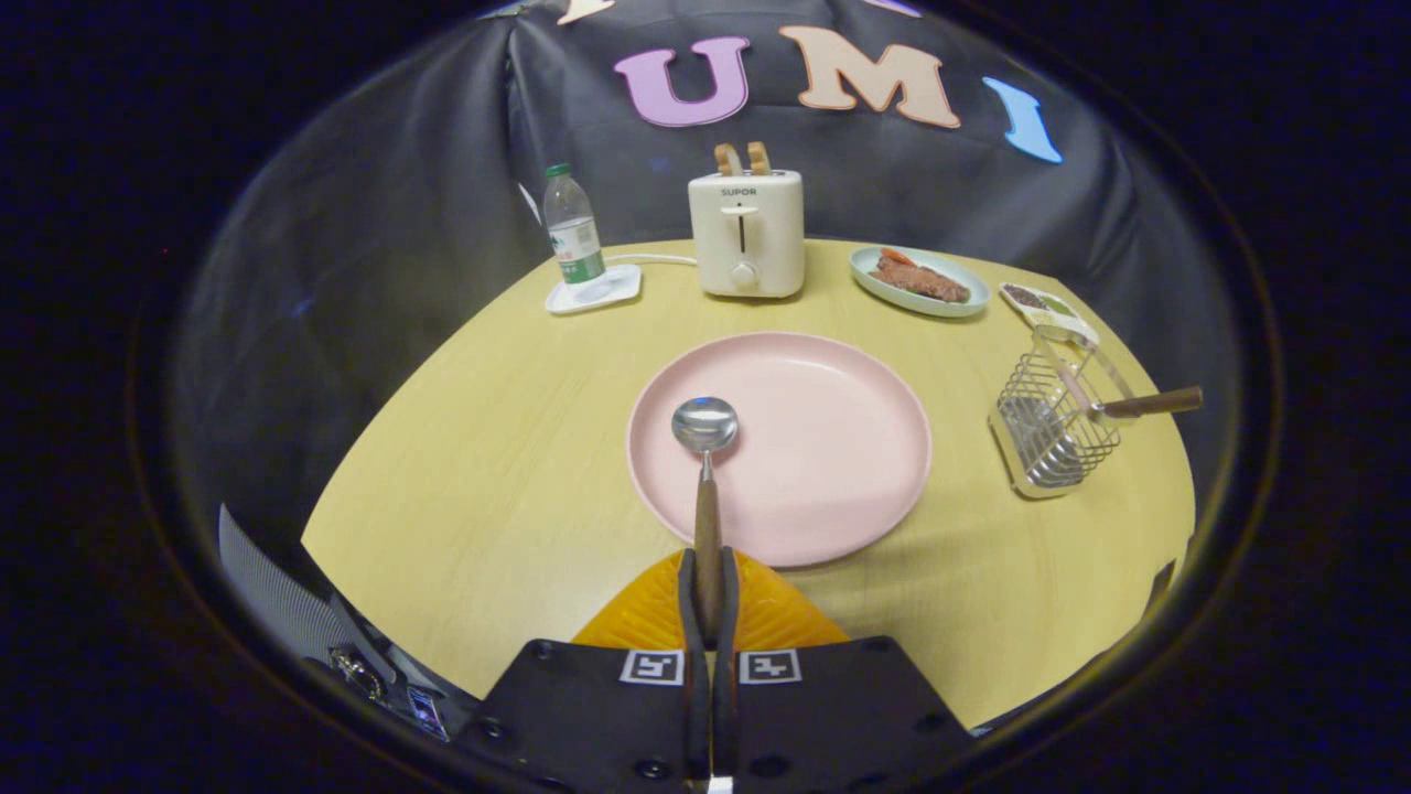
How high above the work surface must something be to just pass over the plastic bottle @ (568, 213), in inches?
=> 8.7
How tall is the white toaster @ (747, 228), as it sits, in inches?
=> 6.6
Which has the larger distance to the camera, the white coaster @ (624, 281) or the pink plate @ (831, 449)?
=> white coaster
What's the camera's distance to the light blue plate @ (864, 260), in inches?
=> 18.8
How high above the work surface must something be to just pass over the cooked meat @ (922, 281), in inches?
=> 1.9
